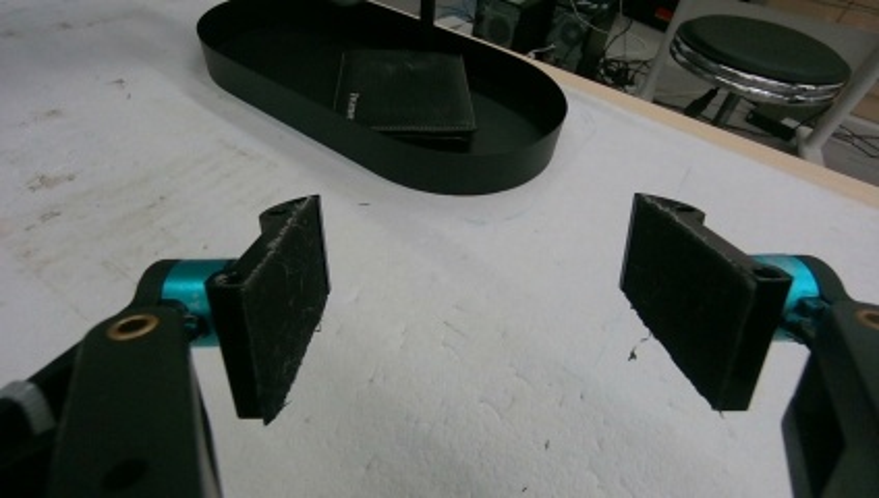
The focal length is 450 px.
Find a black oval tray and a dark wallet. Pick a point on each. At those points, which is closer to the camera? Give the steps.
Black oval tray: pixel (276, 44), depth ≈ 38.7 cm
Dark wallet: pixel (401, 88), depth ≈ 31.9 cm
Depths: 31.9 < 38.7
Closer: dark wallet
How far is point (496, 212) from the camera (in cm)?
26.2
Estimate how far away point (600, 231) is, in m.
0.26
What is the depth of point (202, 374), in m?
0.18
